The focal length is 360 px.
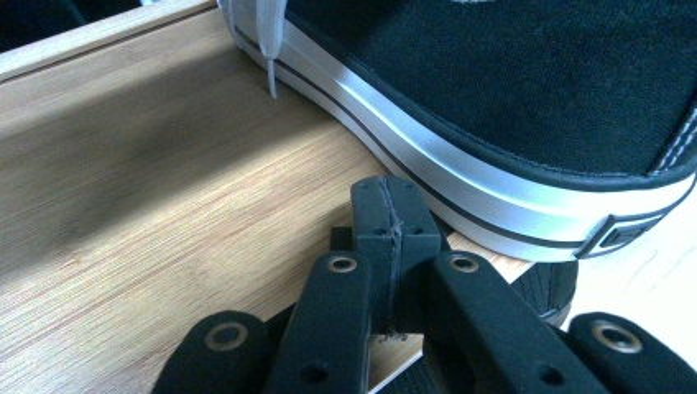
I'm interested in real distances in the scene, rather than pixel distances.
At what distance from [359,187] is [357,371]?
0.173 ft

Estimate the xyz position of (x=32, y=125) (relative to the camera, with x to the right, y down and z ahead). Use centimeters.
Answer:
(-13.9, -3.2, 15.5)

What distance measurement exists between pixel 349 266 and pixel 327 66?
75mm

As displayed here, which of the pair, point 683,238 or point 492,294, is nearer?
point 492,294

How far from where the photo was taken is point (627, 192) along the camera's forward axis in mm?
74

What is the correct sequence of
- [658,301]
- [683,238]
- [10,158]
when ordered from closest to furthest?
1. [10,158]
2. [658,301]
3. [683,238]

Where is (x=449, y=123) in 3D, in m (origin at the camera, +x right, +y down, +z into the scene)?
(0.025, -0.018, 0.088)

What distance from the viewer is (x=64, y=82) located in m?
0.17

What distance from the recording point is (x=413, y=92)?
0.312 feet

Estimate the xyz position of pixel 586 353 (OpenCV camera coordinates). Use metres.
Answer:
(0.036, 0.024, 0.054)

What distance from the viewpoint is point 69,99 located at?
0.537 feet

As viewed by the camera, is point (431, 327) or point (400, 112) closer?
point (431, 327)

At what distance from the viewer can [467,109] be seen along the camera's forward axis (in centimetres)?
8.5

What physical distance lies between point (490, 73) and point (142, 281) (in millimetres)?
113

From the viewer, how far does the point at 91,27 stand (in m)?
0.20

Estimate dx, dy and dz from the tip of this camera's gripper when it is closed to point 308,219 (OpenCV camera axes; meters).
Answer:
(-0.023, 0.000, 0.003)

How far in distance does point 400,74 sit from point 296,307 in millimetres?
68

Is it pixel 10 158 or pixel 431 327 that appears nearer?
pixel 431 327

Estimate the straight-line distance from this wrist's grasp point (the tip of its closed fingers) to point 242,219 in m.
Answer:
0.04

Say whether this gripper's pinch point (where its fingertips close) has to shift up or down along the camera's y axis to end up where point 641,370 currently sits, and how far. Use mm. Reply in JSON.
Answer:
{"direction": "down", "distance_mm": 17}

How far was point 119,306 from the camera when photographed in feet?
0.34

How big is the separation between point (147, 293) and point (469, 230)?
0.315 feet

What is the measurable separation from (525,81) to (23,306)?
0.15 meters

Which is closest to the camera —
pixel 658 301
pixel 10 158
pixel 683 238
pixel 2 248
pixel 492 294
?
pixel 492 294

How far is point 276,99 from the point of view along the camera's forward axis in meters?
0.15

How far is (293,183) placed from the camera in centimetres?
12.6

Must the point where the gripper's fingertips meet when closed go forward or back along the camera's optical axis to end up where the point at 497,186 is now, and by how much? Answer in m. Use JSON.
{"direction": "back", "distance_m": 0.030}
